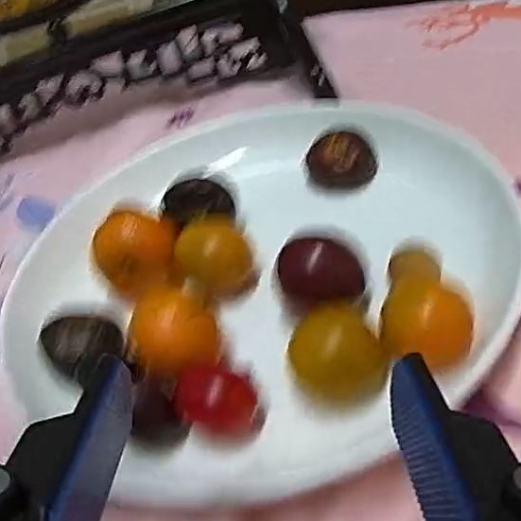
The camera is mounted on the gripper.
Does dragging the orange seen at (170, 330) leftward take it away from the middle of the image? Format: JSON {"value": "yes"}
If the camera pans right, does the orange seen at (170, 330) leave the frame later or earlier than whatever is at the centre right now? Format: JSON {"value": "earlier"}
